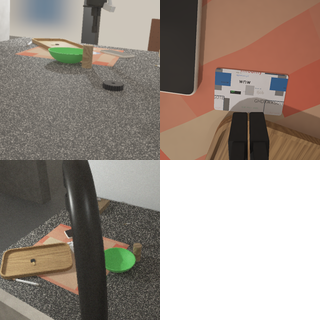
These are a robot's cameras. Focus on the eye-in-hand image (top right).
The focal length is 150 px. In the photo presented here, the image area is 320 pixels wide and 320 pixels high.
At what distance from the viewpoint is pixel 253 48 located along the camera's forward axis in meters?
0.168

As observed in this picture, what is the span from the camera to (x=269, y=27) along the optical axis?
16.0 centimetres

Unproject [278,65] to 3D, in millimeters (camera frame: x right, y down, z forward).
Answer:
(45, -17, 172)

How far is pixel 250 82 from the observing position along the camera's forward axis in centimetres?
17.9

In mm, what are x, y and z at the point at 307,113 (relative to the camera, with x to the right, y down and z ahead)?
(86, 43, 188)

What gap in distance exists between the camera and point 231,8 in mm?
157

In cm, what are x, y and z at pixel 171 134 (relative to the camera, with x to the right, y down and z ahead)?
(-9.2, 7.3, 20.9)

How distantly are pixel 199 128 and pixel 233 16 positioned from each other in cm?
14.6

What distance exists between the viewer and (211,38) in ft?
0.550

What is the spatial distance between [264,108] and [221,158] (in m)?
0.096

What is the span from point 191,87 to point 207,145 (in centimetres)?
8.8

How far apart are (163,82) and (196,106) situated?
48mm

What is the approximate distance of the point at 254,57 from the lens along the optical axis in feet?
0.561

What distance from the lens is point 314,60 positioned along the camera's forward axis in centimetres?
16.8

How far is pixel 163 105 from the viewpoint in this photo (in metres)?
0.196

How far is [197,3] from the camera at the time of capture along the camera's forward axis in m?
0.151
